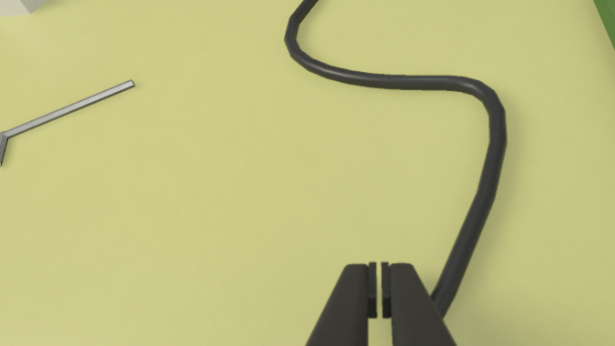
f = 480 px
| gripper advance to level with the spot at pixel 209,33 | 145 millimeters |
| the hex key offset from gripper (L/R) | 145 millimeters to the left |
| left-right and up-down from the gripper's centerline to the spot at pixel 209,33 | 83 millimeters to the left, then 53 millimeters up |
| left or right from the gripper to the spot at pixel 203,260 | left |
| the spot at pixel 203,260 distance along gripper axis | 20 millimeters |
| the hex key ahead of fingertips along the tool axis | 107 millimeters |
| forward gap from fingertips along the gripper's pointing direction to the spot at pixel 261,246 | 21 millimeters |
